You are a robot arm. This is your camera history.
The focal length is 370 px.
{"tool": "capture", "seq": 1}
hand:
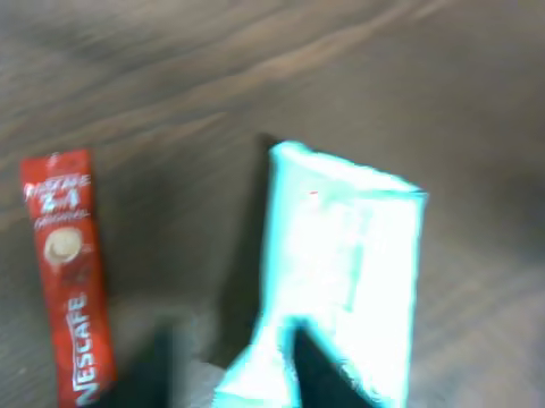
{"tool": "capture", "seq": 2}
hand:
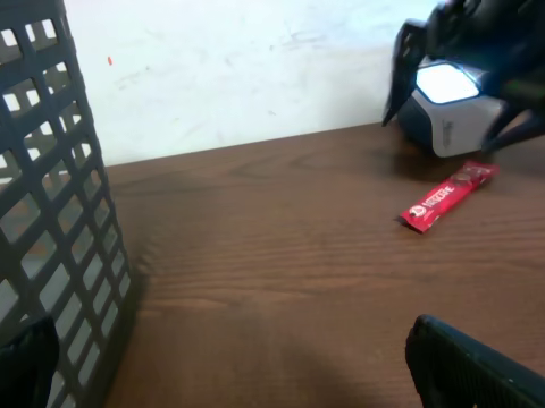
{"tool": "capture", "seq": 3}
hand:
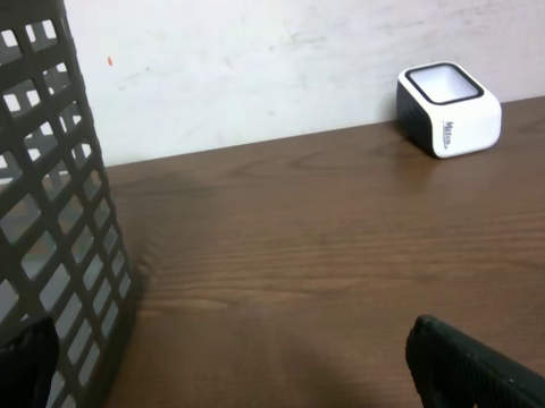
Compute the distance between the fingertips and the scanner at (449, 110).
43.8 cm
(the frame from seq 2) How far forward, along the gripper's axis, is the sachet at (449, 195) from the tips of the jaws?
27.3 cm
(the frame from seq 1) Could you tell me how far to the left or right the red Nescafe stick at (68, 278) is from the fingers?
left: 7.6 cm
